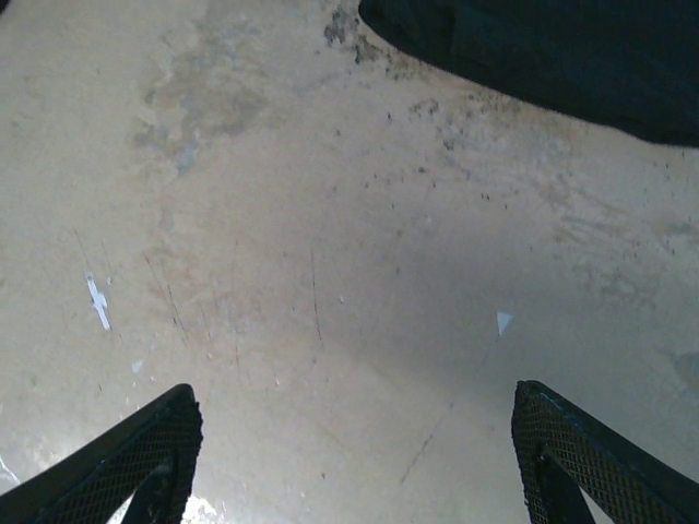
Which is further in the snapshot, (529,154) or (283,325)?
(529,154)

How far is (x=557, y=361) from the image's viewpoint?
0.25 m

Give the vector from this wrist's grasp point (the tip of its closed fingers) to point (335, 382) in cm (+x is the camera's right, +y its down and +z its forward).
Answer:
(-0.9, 3.8, 15.0)

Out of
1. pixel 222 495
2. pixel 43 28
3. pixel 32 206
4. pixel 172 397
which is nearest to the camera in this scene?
pixel 172 397

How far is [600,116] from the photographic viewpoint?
0.923 feet

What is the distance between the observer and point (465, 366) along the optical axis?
24.9 centimetres

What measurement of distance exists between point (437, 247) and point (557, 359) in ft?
0.32

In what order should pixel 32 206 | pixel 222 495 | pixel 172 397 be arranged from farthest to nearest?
pixel 32 206 > pixel 222 495 > pixel 172 397

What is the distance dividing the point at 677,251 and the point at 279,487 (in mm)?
281

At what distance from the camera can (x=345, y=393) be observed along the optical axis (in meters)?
0.24

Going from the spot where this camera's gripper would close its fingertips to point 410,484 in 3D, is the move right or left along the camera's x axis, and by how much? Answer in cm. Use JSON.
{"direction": "right", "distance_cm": 3.2}

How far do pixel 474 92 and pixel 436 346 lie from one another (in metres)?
0.18

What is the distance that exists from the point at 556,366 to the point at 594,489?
207mm

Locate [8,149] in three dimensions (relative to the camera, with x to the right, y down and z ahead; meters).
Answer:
(-0.223, -0.072, 0.277)

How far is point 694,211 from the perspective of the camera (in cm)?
27.6

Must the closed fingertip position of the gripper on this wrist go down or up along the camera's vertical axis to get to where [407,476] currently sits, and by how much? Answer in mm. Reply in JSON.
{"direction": "down", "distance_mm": 87}

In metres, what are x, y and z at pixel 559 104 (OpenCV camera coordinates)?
(0.139, -0.103, 0.282)

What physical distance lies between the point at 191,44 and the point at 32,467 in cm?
28.1

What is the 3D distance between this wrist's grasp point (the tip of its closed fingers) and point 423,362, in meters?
0.16

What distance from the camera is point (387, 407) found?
0.24 m

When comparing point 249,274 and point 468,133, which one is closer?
point 249,274

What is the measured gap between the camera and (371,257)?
0.26 meters

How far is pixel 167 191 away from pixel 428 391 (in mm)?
202

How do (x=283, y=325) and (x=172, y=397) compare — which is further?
(x=283, y=325)

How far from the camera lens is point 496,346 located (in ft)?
0.83

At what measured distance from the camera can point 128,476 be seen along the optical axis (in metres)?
0.07

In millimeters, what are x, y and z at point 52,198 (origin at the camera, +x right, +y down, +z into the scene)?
(-189, -39, 269)
